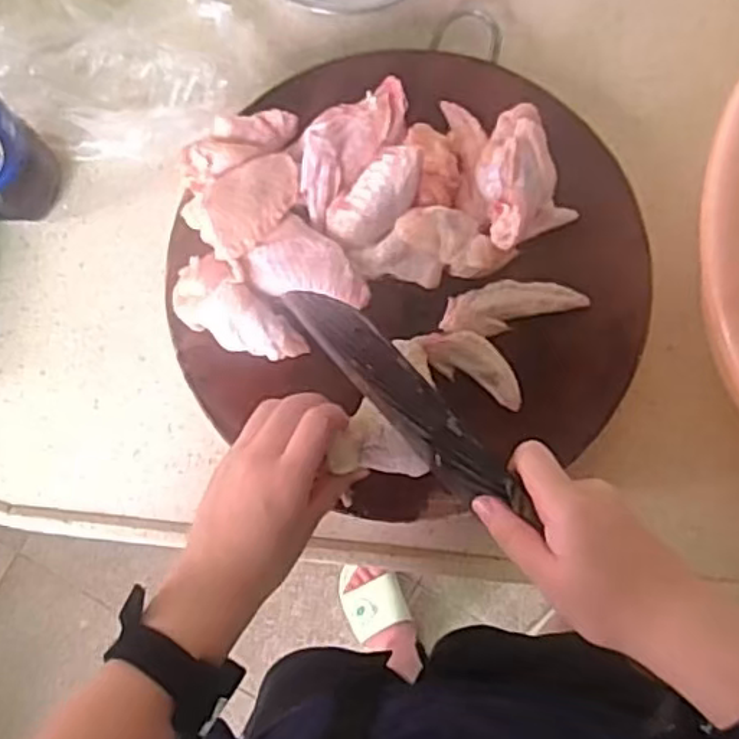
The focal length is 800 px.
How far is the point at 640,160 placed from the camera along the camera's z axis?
1.863 feet

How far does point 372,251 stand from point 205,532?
20.0 cm

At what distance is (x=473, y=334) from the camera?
502 millimetres

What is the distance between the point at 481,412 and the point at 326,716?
9.05 inches

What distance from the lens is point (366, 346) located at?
423 millimetres

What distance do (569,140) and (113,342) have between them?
33.1 cm

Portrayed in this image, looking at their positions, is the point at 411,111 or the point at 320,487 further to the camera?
the point at 411,111

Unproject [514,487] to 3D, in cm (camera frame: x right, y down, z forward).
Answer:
(7.3, 6.3, 40.7)

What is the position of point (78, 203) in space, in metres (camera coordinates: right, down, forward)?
(-0.207, -0.112, 0.567)

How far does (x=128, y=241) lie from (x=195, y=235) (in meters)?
0.073

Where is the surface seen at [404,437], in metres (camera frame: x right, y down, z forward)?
(0.019, 0.044, 0.478)

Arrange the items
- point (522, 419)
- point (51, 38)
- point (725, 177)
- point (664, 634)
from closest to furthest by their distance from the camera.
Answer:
point (664, 634), point (725, 177), point (522, 419), point (51, 38)

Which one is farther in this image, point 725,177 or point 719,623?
point 725,177

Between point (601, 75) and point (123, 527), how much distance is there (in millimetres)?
452

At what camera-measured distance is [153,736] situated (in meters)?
0.373

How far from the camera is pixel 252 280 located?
0.499 meters

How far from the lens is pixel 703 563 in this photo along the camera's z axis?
1.720 ft

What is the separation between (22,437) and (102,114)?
227 millimetres

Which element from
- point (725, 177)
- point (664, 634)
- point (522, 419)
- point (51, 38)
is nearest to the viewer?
point (664, 634)

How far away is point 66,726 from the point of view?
365mm

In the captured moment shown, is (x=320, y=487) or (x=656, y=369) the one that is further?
(x=656, y=369)

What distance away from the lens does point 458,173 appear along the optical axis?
20.65 inches

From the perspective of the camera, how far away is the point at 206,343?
51.2cm
